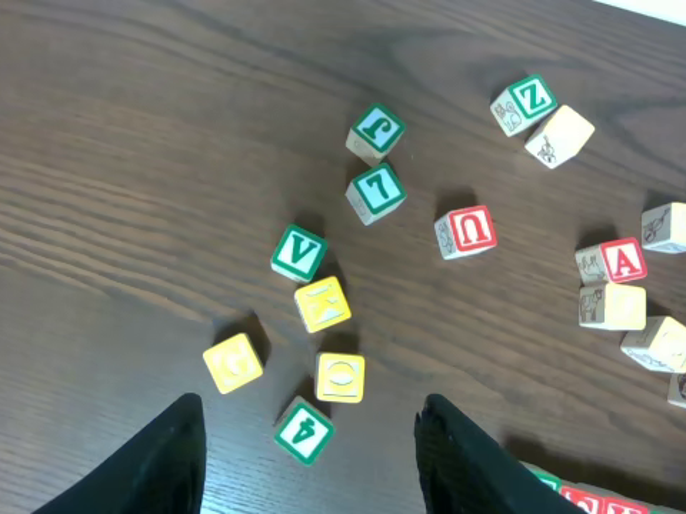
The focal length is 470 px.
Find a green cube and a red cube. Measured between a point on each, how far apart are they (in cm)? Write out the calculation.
Green cube: pixel (305, 430), depth ≈ 29.5 cm
Red cube: pixel (469, 232), depth ≈ 32.5 cm
Offset across the image ≈ 17.2 cm
Depth offset = 32.5 − 29.5 = 3.0 cm
Straight-line distance = √(offset across the image² + depth offset²) = √(17.2² + 3.0²) = 17.5 cm
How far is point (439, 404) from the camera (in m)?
0.086
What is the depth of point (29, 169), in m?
0.342
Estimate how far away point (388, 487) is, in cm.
32.0
